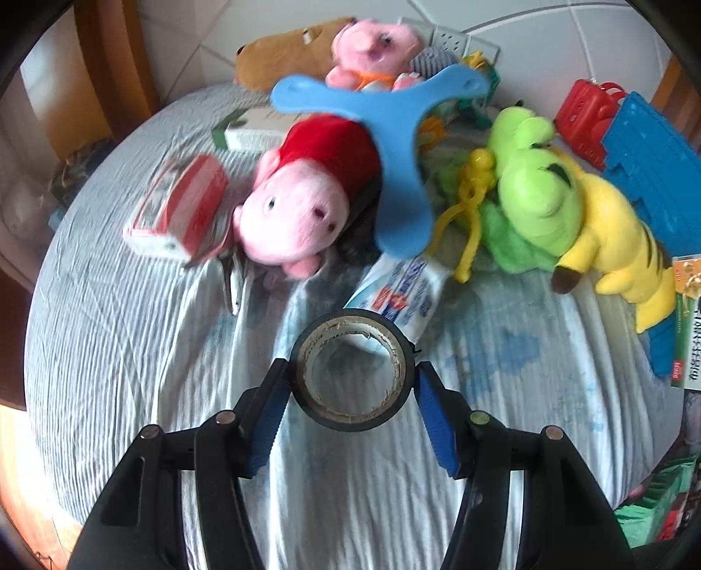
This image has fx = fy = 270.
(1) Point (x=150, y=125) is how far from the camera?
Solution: Point (x=150, y=125) sits about 36.4 cm away.
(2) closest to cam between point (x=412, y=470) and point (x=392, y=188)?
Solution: Point (x=412, y=470) is in front.
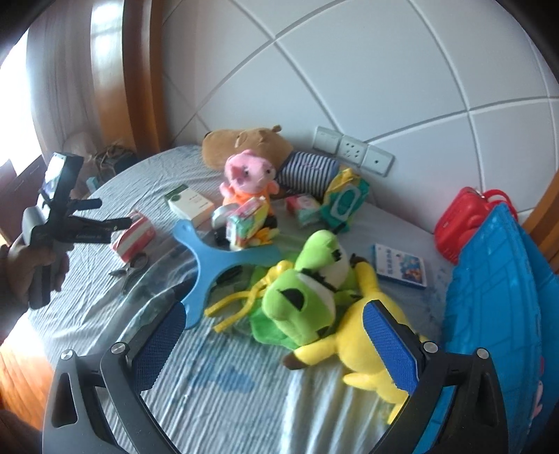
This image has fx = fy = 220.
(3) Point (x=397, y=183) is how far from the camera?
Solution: Point (x=397, y=183) sits about 59.7 cm away.
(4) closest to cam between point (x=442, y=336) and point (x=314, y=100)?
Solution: Point (x=442, y=336) is in front.
